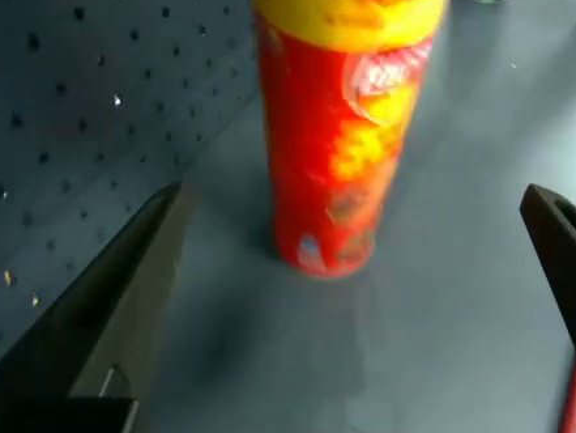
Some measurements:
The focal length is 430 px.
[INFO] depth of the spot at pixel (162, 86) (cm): 26.9
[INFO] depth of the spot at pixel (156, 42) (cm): 25.1
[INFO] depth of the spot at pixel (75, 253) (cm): 26.3
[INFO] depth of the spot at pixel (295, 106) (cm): 16.2
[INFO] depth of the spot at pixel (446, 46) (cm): 40.6
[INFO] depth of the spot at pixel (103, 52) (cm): 22.4
